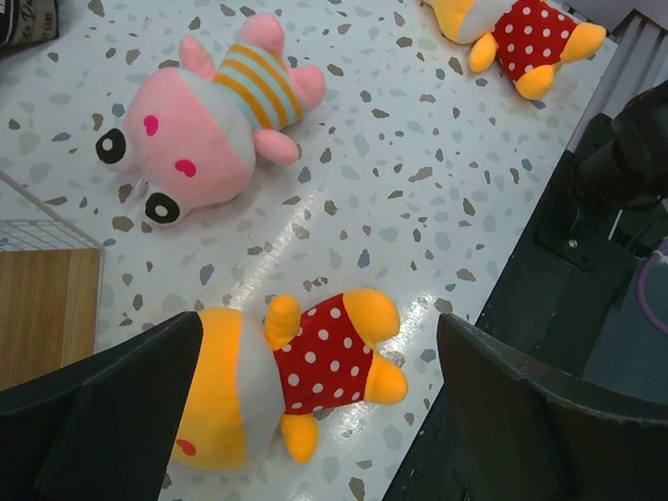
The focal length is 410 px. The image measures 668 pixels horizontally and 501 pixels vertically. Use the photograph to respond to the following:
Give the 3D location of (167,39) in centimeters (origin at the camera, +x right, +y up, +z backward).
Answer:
(-18.3, 22.7, -42.6)

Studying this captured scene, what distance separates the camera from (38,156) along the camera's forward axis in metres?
0.368

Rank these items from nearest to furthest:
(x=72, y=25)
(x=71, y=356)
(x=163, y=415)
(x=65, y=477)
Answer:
(x=65, y=477), (x=163, y=415), (x=71, y=356), (x=72, y=25)

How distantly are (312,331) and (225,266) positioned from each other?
0.381 ft

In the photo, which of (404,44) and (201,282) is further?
(404,44)

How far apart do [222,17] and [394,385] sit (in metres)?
0.423

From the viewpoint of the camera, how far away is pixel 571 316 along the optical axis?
1.326 ft

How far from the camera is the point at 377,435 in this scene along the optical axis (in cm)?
34.7

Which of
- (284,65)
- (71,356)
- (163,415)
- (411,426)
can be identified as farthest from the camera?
(284,65)

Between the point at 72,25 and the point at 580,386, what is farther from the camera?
the point at 72,25

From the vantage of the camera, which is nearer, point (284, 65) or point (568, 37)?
point (284, 65)

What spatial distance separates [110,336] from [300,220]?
19.1 centimetres

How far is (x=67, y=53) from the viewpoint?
15.82 inches

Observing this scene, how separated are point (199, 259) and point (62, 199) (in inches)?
5.27

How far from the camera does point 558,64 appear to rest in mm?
454

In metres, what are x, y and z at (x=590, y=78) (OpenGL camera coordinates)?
(0.317, 0.223, -0.511)

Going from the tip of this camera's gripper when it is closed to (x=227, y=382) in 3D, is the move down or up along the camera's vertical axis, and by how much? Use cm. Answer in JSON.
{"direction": "down", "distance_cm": 5.8}

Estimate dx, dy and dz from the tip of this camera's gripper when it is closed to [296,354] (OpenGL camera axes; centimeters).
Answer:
(-2.3, -4.7, -14.2)

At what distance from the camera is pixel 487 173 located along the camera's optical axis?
44.4cm

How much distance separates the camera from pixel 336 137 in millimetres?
425

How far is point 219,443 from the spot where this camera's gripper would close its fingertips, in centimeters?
16.5

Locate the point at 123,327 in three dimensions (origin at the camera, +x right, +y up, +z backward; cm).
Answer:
(-18.2, -6.2, -33.9)

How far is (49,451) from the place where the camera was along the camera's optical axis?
69 mm

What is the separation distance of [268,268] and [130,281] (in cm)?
11.9

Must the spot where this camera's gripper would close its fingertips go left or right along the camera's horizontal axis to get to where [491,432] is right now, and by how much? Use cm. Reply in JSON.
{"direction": "right", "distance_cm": 4.4}

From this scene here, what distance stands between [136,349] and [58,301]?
0.284m

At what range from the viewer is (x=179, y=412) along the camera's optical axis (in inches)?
4.96
